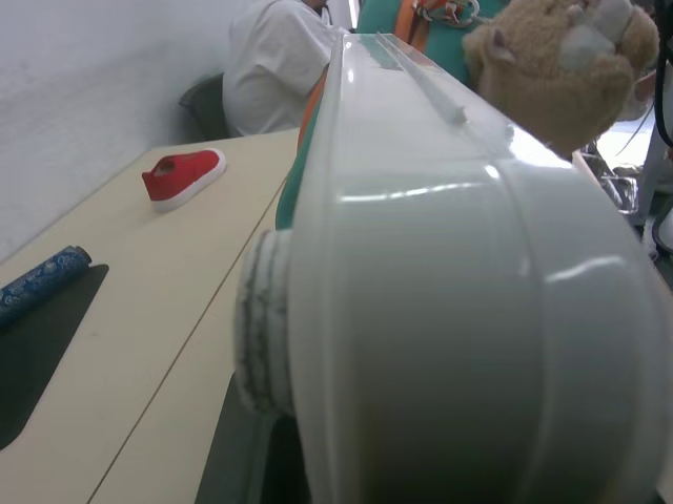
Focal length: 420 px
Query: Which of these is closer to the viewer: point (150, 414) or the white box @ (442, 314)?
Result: The white box @ (442, 314).
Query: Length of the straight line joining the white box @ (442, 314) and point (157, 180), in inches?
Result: 25.6 in.
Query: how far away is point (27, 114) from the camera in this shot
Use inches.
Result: 25.6 in.
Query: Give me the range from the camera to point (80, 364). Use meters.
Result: 0.398 m.
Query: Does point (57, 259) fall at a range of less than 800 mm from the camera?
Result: Yes.
